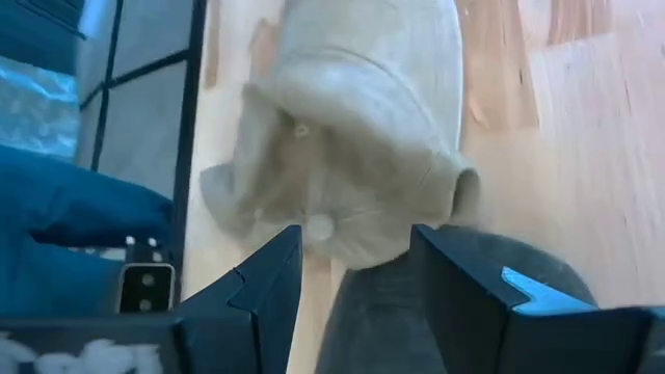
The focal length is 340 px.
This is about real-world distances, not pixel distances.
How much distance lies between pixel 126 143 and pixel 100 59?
2.582 ft

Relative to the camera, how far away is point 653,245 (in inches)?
6.27

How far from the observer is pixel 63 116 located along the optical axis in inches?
78.01

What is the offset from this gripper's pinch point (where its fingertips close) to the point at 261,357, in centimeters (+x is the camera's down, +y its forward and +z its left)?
(1.3, -4.7, 2.3)

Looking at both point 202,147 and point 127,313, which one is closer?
point 127,313

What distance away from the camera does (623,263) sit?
0.533ft

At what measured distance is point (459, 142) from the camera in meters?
0.206

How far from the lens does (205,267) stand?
0.927 feet

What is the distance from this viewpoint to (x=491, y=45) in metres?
0.214

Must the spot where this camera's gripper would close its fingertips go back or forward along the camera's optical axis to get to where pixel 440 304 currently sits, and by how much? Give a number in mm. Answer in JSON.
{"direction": "back", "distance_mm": 23}

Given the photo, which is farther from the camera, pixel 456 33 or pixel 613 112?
pixel 456 33

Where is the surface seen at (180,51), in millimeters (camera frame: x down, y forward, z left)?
(-705, 1739, 783)

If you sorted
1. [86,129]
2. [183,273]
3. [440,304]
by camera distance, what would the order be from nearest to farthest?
[440,304] → [183,273] → [86,129]

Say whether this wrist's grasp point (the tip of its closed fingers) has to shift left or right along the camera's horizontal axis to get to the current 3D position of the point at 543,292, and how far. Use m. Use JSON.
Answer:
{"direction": "right", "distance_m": 0.031}

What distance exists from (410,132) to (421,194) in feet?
0.113

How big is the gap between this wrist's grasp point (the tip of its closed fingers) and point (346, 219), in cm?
9.4

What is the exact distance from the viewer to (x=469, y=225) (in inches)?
7.72

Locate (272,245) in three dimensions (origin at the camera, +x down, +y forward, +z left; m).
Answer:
(0.015, 0.088, 0.015)

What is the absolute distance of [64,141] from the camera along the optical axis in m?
1.953

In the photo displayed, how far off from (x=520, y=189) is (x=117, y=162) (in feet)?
6.598

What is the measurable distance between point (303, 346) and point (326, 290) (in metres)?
0.041

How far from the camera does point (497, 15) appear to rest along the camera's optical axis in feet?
0.710

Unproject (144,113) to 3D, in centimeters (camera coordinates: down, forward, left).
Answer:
(-38.6, 176.1, 97.8)

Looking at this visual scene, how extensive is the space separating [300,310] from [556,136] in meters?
0.193

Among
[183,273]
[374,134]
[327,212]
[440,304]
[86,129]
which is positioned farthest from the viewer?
[86,129]

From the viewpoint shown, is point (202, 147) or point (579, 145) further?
point (202, 147)

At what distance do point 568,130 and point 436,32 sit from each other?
0.310ft
